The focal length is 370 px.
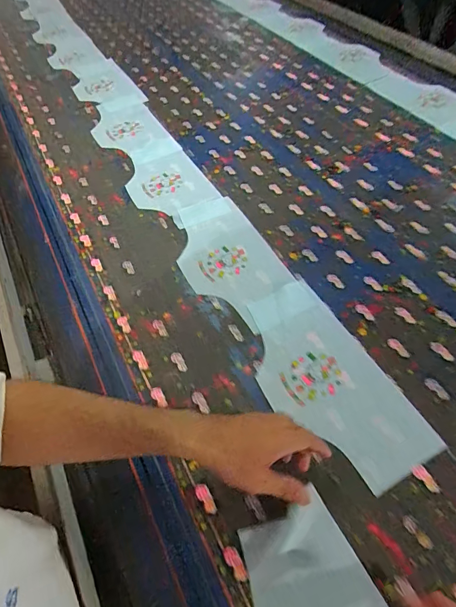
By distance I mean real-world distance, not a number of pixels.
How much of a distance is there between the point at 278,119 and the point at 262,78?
0.792 feet

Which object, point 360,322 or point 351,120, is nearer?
point 360,322

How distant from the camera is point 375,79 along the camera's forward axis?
3.554 ft

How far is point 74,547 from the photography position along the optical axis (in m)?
0.437

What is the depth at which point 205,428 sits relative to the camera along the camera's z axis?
40.1cm

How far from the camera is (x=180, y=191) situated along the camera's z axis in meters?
0.834

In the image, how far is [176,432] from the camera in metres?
0.398

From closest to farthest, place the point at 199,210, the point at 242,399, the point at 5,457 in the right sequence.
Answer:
the point at 5,457
the point at 242,399
the point at 199,210

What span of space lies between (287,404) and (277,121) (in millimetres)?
773

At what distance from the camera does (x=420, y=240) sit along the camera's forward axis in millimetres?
710

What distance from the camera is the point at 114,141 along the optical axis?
0.977m

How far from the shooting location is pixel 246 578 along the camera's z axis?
1.376 feet

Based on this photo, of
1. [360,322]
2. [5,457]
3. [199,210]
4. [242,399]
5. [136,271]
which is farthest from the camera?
[199,210]

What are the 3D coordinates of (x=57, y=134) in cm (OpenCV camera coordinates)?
(-46.2, -46.1, 100.6)

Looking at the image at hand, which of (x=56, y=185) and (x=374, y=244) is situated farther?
(x=56, y=185)

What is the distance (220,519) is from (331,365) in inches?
10.33

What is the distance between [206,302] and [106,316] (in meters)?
0.175

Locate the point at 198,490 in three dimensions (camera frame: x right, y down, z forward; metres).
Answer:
(-0.037, 0.237, 0.469)

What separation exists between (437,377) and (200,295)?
39.6 centimetres

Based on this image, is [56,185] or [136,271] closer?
[136,271]

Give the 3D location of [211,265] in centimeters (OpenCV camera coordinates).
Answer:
(-3.1, -7.1, 69.0)

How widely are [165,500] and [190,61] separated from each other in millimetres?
1320

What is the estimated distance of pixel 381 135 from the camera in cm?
92.7
